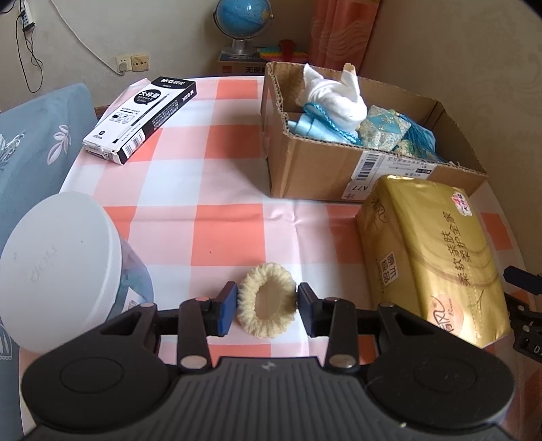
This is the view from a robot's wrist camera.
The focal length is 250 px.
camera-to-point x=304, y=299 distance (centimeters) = 12.4
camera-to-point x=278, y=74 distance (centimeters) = 23.5
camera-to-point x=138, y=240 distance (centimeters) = 18.6
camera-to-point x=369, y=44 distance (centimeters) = 58.9
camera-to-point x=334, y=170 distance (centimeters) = 18.1
